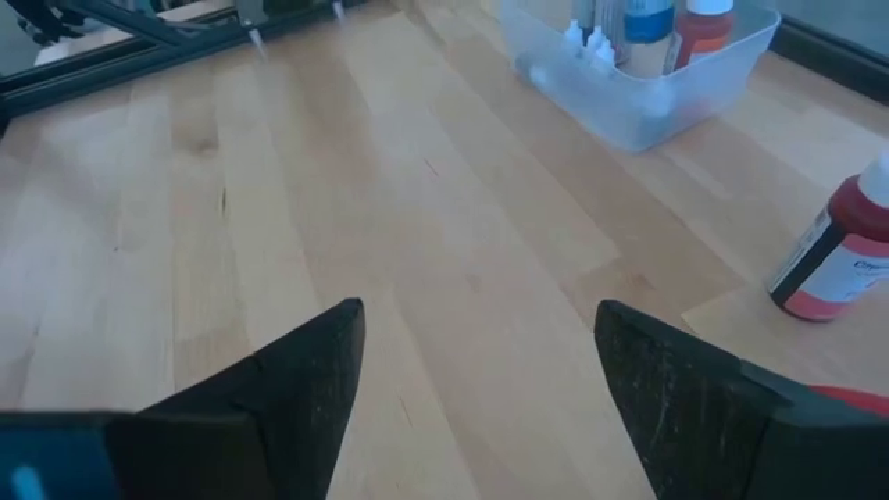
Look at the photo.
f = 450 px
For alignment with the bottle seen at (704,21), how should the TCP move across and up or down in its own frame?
Right by 16.3 cm; up by 9.4 cm

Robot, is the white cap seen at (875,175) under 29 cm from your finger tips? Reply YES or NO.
YES

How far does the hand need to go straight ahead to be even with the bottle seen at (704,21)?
~23.3 cm

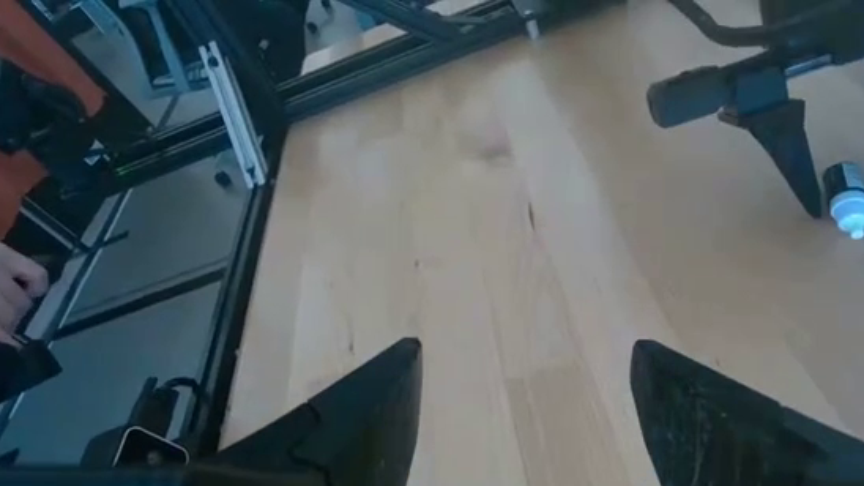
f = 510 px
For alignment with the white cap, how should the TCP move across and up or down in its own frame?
Right by 18.4 cm; up by 0.2 cm

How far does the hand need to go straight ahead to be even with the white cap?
~16.9 cm

